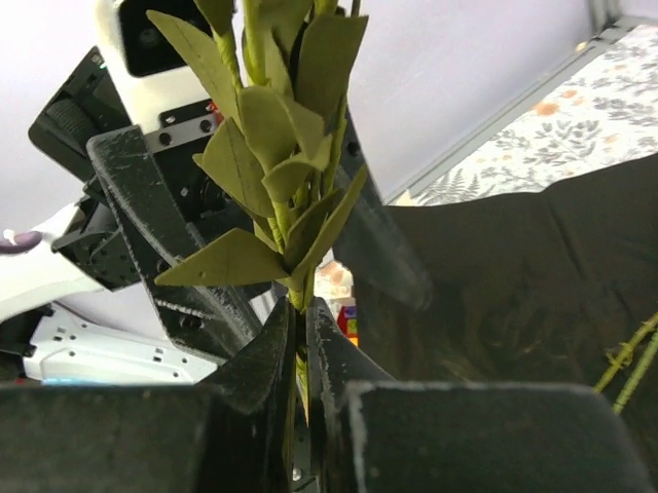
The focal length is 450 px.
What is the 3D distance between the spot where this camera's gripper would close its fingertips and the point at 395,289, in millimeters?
66

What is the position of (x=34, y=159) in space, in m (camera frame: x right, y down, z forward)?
(-0.414, -0.122, 0.598)

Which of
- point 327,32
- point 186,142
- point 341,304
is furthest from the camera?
point 341,304

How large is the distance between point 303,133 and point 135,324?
817mm

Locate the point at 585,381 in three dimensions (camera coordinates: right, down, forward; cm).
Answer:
(24.6, 13.0, 43.8)

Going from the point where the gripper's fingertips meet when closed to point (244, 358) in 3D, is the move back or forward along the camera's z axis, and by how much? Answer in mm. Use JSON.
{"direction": "back", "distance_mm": 58}

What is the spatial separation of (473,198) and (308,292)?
58.0cm

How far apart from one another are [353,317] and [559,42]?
1.996 feet

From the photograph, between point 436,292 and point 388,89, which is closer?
point 436,292

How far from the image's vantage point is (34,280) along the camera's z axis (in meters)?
0.345

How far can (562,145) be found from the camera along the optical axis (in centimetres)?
63.1

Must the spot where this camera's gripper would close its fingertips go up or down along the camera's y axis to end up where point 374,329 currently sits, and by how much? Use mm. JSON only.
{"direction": "down", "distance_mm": 79}

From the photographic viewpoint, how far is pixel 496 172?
66.8 cm

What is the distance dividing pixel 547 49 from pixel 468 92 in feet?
0.507

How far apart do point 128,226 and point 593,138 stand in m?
0.629

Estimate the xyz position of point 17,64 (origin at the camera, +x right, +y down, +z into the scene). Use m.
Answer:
(-0.389, -0.228, 0.531)

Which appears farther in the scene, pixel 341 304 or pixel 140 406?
pixel 341 304

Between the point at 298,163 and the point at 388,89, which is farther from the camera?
the point at 388,89

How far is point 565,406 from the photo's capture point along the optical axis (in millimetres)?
33

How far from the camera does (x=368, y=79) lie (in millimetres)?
708

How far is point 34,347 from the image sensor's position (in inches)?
17.04

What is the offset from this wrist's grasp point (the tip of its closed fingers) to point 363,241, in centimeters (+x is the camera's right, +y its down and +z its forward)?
(2.5, -2.2, 5.8)

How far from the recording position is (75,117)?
0.769ft

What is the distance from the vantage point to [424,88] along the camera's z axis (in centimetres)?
74.8

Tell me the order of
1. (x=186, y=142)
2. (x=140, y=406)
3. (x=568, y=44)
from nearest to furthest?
(x=140, y=406) → (x=186, y=142) → (x=568, y=44)

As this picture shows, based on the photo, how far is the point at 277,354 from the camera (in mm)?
92

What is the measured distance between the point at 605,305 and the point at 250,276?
47.2cm
